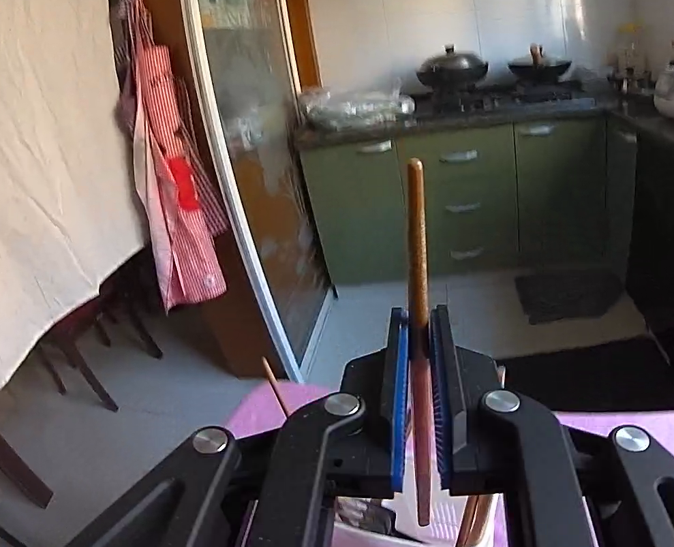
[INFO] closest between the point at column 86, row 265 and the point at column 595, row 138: the point at column 86, row 265
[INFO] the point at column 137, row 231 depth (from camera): 1.2 m
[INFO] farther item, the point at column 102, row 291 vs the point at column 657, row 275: the point at column 102, row 291
